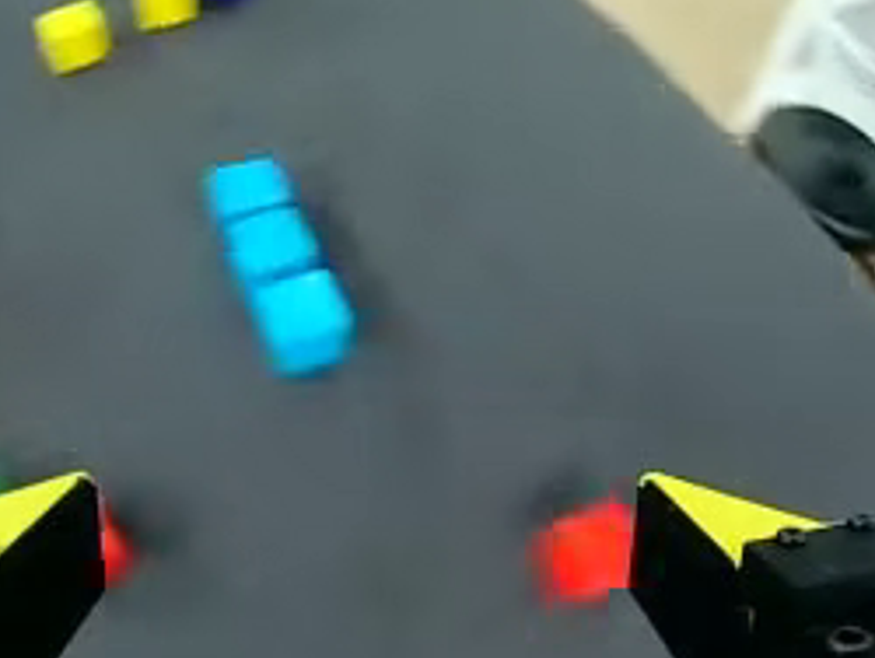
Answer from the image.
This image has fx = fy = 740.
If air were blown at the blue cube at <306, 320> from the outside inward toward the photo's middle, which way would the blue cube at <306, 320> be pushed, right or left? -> right
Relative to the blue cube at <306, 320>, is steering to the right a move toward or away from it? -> away from
